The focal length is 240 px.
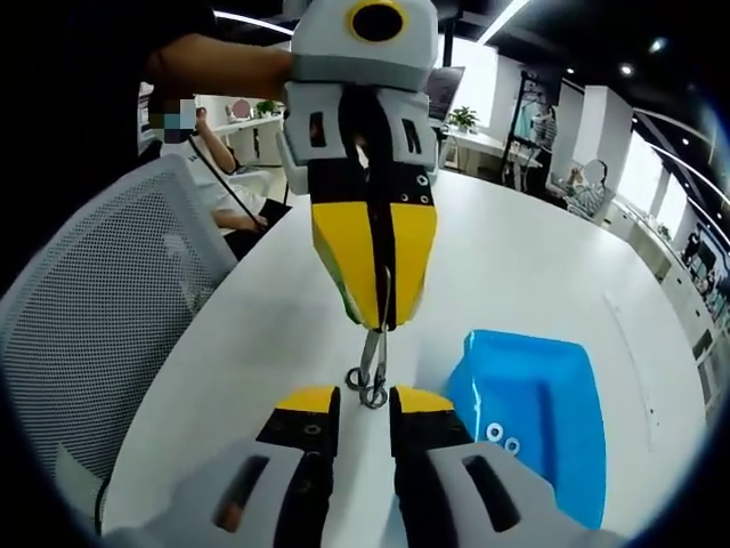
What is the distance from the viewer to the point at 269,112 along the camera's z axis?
8.825 feet

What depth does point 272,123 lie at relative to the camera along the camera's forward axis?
2.563m

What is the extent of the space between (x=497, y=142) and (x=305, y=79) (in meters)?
3.000

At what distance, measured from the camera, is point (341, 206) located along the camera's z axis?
0.085 metres

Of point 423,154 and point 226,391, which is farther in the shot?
point 226,391

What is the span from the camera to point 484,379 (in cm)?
16.9

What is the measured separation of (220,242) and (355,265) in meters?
0.238

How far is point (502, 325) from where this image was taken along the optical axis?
0.721 ft

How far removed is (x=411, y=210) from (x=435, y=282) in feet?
0.602

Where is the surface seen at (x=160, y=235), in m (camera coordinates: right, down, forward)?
(-0.214, -0.045, 0.180)

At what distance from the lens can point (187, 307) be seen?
21.2cm

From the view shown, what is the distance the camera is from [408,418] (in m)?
0.076

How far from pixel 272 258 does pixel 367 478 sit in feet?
0.814

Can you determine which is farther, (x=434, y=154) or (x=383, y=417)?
(x=383, y=417)

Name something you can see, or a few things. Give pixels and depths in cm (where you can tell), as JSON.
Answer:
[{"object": "tweezers", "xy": [374, 354]}, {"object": "scissors", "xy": [373, 396]}, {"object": "container", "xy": [548, 388], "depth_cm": 15.5}]

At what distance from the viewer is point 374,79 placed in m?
0.098

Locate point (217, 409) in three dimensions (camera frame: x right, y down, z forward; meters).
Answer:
(-0.112, 0.098, 0.137)

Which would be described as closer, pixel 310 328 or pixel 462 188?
pixel 310 328
